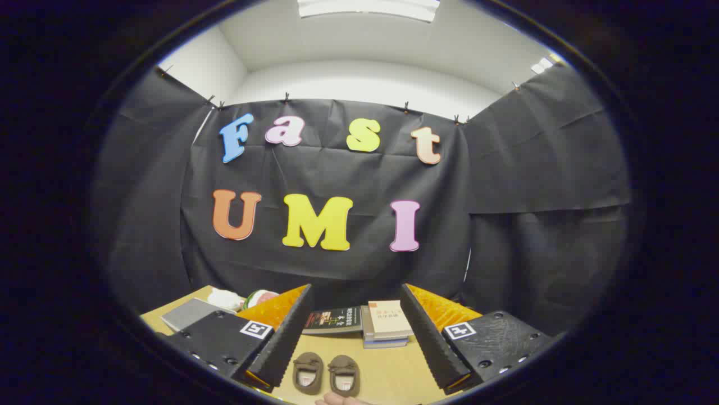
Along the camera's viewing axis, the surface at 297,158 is 944mm out.
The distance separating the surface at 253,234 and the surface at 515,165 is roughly 1467mm.
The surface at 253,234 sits 855mm from the camera.
